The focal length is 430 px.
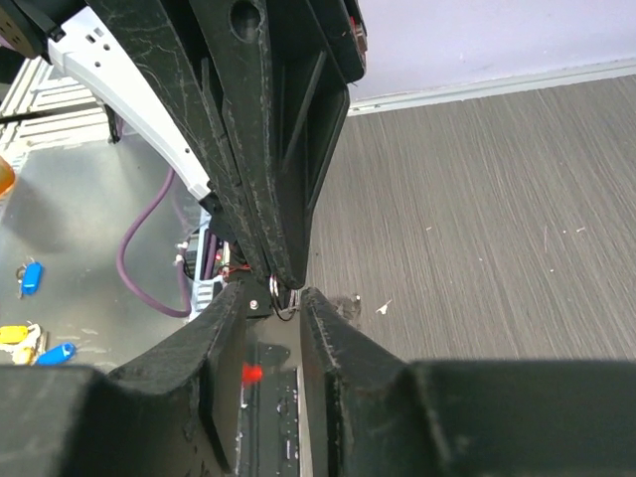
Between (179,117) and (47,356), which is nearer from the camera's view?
(179,117)

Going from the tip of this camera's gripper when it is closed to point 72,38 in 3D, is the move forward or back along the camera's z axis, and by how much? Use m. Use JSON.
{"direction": "forward", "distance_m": 0.210}

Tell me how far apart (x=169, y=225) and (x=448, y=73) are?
19.91 inches

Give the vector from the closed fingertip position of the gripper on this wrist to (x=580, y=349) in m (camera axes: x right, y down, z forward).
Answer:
(0.275, 0.090, 0.296)

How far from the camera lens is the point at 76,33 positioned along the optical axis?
36.0 centimetres

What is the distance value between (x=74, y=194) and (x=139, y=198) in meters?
0.118

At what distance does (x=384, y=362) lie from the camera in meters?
0.083

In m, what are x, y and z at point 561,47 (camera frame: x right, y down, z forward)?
(0.373, -0.294, 0.695)

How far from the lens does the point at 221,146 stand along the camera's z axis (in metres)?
0.124

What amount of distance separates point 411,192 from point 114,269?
408 millimetres

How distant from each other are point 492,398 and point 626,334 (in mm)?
512

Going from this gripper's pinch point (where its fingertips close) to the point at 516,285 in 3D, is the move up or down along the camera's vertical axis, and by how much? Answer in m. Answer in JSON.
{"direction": "down", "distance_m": 0.032}

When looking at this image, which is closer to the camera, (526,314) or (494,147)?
(526,314)

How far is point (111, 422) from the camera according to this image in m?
0.041

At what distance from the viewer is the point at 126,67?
37.6 cm

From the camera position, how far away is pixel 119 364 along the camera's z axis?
48.1cm

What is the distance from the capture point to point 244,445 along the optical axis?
1.388 ft

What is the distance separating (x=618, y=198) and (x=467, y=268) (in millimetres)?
203

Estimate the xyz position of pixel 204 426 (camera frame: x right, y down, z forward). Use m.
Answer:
(-0.020, 0.034, 0.075)

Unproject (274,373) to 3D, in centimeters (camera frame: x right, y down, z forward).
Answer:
(-4.8, 14.6, 46.0)

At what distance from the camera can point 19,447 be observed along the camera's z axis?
0.029 m

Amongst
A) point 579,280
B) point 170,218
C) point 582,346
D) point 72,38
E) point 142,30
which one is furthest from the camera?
point 170,218

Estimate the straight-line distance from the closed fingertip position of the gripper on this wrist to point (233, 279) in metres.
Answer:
0.384

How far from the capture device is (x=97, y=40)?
1.204 ft

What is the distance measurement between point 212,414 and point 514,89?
0.698 m

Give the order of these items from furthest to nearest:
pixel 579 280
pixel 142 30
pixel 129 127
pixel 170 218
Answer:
1. pixel 129 127
2. pixel 170 218
3. pixel 579 280
4. pixel 142 30

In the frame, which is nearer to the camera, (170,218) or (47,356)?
(47,356)
